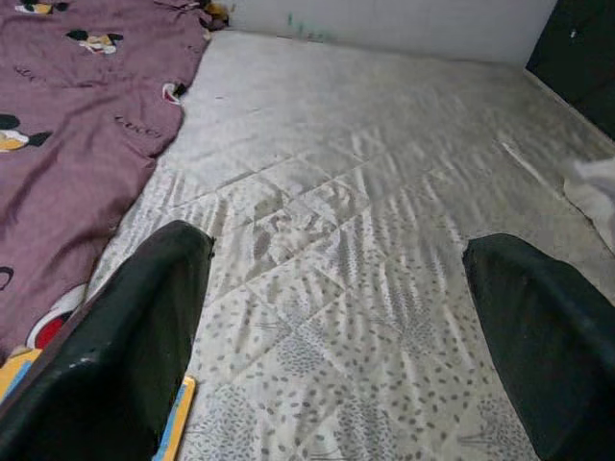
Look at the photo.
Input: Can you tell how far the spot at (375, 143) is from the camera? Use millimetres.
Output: 831
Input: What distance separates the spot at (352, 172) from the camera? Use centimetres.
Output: 73.9
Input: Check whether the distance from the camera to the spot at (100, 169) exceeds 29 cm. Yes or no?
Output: yes
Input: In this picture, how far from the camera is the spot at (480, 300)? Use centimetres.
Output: 9.7
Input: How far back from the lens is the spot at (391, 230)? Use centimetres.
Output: 63.1
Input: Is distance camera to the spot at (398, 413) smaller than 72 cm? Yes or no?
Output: yes
